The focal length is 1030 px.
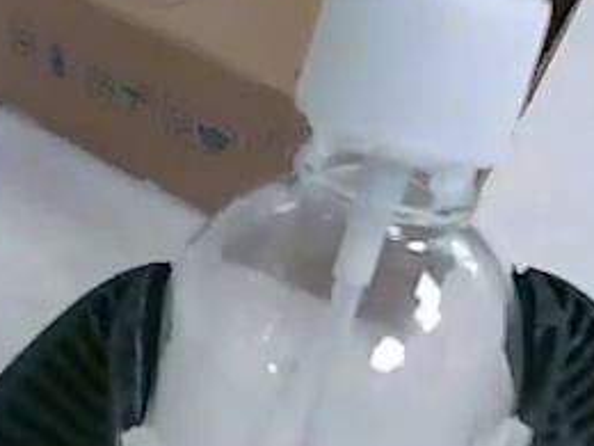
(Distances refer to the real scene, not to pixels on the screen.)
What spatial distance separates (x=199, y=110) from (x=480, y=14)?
157 millimetres

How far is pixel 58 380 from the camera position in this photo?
0.109 meters

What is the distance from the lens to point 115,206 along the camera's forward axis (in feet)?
0.939

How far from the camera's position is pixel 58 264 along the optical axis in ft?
0.888

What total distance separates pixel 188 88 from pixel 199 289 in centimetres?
13.4

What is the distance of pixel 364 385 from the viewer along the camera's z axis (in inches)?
4.95

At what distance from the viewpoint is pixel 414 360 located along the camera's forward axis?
0.125 meters

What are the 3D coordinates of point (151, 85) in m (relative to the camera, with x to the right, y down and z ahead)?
(-0.037, -0.035, 0.263)

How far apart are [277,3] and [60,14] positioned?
0.365 feet

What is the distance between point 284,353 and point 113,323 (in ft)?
0.069

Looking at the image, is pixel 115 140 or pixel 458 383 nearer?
pixel 458 383

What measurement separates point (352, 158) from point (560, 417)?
3.8 centimetres

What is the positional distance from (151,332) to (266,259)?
0.016m

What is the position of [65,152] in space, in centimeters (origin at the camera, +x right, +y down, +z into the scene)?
(-6.6, -2.0, 29.9)

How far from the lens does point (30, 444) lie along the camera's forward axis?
10.0 centimetres

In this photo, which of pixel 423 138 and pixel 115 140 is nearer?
pixel 423 138

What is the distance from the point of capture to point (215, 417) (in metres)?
0.130

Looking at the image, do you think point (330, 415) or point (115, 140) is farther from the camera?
point (115, 140)

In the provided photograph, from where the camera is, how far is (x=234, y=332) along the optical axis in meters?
0.128

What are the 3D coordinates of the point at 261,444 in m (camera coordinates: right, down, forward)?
(-0.004, 0.028, 0.130)

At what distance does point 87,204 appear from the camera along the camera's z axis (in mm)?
286
